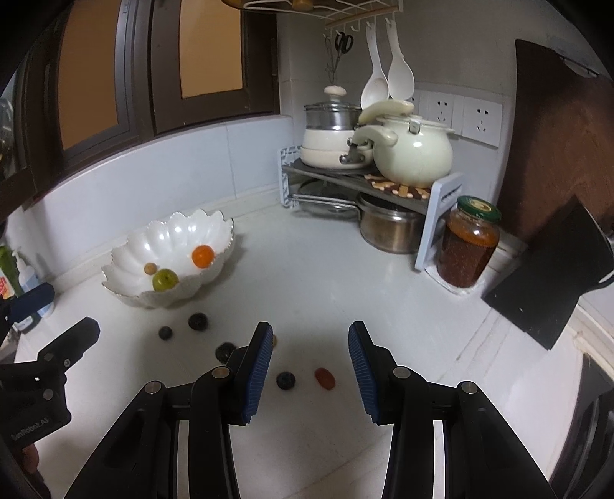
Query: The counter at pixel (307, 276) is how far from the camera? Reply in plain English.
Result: Roughly 0.405 m.
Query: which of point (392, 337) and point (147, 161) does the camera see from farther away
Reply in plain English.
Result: Point (147, 161) sits farther back.
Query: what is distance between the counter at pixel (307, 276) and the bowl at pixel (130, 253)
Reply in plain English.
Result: 0.389 m or so.
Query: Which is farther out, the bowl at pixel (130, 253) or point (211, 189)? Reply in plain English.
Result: Point (211, 189), I'd say.
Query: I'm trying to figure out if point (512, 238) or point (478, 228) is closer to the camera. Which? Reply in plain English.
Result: Should be point (478, 228).
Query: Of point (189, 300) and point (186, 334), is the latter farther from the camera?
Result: no
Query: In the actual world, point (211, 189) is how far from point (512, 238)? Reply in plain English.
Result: Somewhere around 0.703 m.
